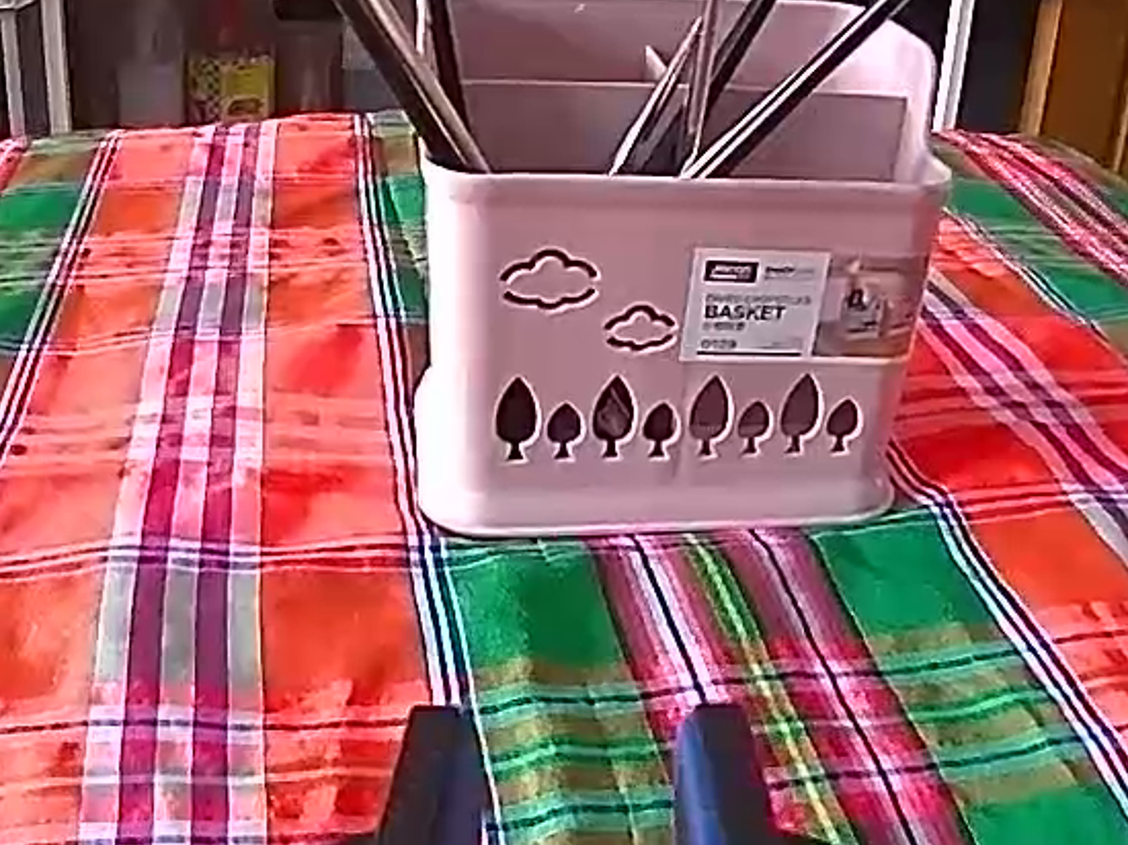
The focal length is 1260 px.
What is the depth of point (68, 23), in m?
1.19
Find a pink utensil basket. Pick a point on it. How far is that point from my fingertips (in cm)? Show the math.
Where the fingertips would meet: at (588, 747), depth ≈ 13.1 cm
Pink utensil basket: at (642, 347), depth ≈ 35.2 cm
Forward = object depth − fingertip depth = 35.2 − 13.1 = 22.1 cm
Right of the fingertips ≈ 1.5 cm
Down from the fingertips ≈ -5.5 cm
Total distance = √(forward² + right² + down²) = √(22.1² + 1.5² + (-5.5)²) = 22.8 cm
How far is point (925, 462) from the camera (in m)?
0.41
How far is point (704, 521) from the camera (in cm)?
38.2
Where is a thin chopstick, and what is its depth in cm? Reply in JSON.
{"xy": [757, 126], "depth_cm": 35.0}
